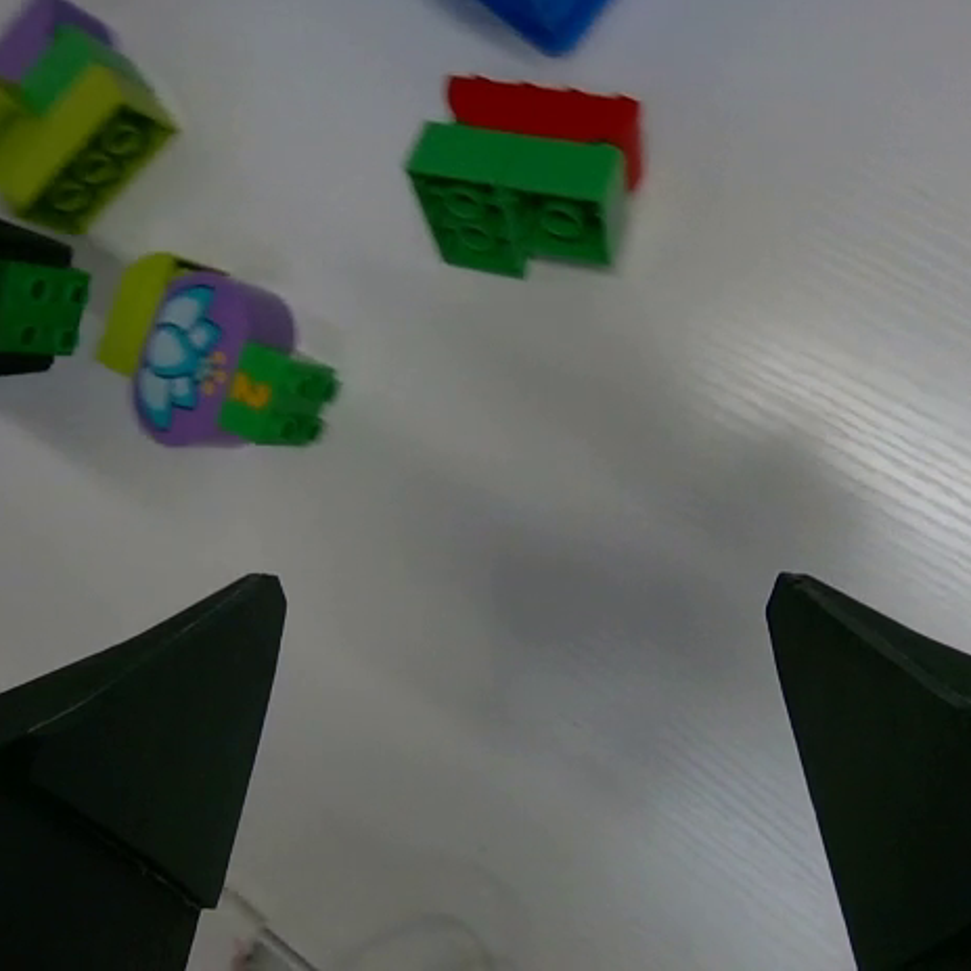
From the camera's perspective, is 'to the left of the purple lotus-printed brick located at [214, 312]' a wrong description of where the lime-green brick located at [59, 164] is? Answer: no
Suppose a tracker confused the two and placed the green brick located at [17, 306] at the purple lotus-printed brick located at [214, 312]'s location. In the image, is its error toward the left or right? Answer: right
